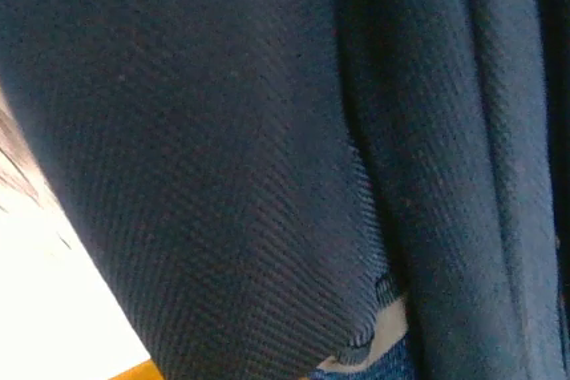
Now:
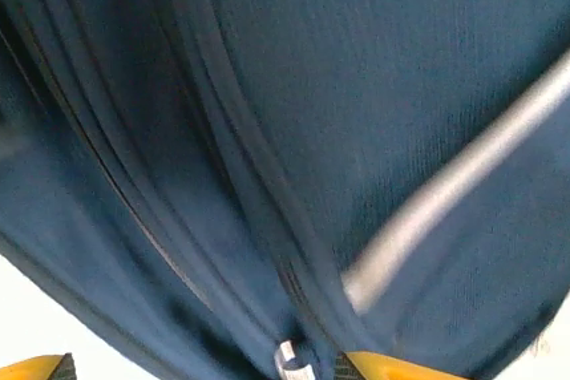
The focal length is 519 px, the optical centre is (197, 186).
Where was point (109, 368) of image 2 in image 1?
out of view
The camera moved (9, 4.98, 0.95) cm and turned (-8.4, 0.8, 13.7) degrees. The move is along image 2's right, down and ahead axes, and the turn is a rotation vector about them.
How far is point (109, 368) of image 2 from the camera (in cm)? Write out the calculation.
Same point in image 1: out of view, so can't triangulate
Estimated depth ~ 21.4 cm
